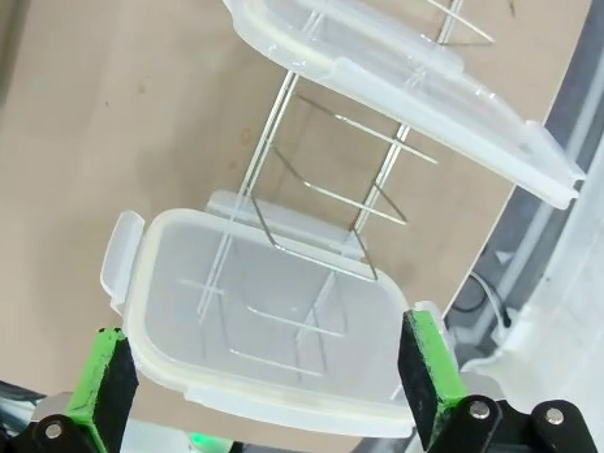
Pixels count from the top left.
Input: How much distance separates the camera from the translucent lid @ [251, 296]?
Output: Its depth is about 27.9 centimetres.
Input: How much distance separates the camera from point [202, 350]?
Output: Its depth is about 22.4 centimetres.
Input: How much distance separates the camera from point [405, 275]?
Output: Its depth is about 39.0 centimetres.
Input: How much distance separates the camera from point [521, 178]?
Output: Its depth is about 19.0 centimetres.
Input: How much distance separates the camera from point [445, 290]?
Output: Its depth is about 40.4 centimetres.
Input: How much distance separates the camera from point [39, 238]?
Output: Its depth is about 32.3 centimetres.
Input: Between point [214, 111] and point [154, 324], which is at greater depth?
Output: Probably point [214, 111].
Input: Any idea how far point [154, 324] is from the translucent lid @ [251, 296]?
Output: Estimated: 7.3 centimetres.
